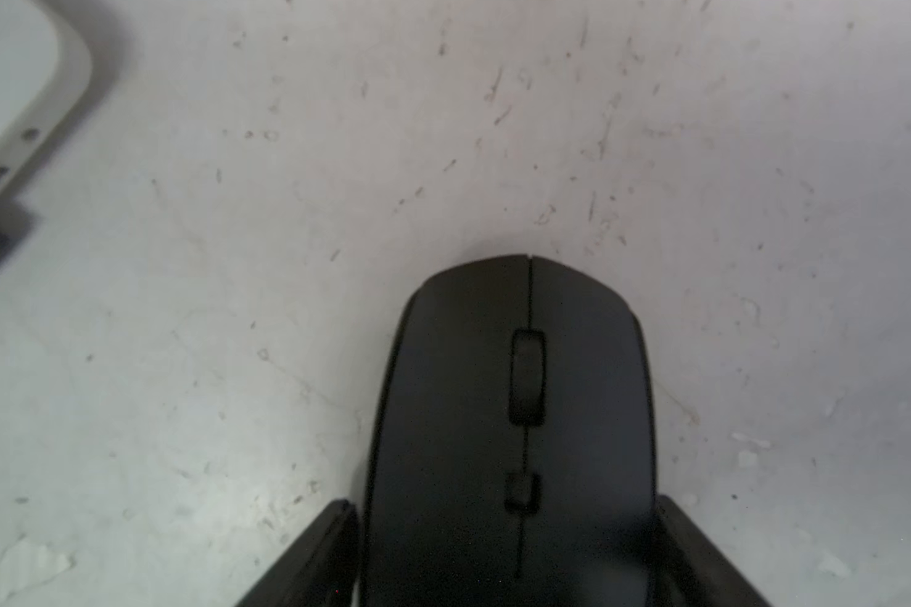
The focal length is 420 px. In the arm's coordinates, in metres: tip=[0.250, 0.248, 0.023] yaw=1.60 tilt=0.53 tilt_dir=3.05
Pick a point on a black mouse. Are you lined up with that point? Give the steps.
Black mouse: at (520, 403)
Spot straight below the gripper: (498, 520)
Gap right in the image ~ 0.004 m
Gap up in the image ~ 0.028 m
Image right, in the arm's axes = (cos(yaw), sin(yaw)) = (cos(1.60), sin(1.60)) = (-0.029, 1.000)
Image up, in the arm's axes = (-sin(yaw), cos(yaw)) = (-1.000, -0.029)
Move = gap right * image right + gap up * image up = 0.004 * (-0.029, 1.000) + 0.028 * (-1.000, -0.029) = (-0.028, 0.003) m
Target = tip + move = (0.250, 0.248) + (-0.028, 0.003) = (0.222, 0.251) m
Distance to move = sqrt((-0.028)**2 + 0.003**2) = 0.028 m
Lined up (within 0.02 m)? 0.028 >= 0.02, so no
